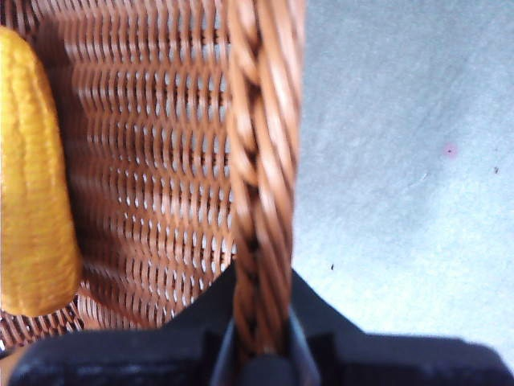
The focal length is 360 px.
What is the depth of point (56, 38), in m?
0.199
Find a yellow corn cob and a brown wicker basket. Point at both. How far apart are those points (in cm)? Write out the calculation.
Yellow corn cob: at (40, 261), depth ~ 18.8 cm
Brown wicker basket: at (159, 80), depth ~ 17.0 cm
Difference across the image ~ 11.1 cm
Depth difference = 18.8 - 17.0 = 1.8 cm
Total distance = sqrt(difference across the image**2 + depth difference**2) = sqrt(11.1**2 + 1.8**2) = 11.2 cm
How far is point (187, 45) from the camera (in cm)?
16.0
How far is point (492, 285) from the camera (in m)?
0.297
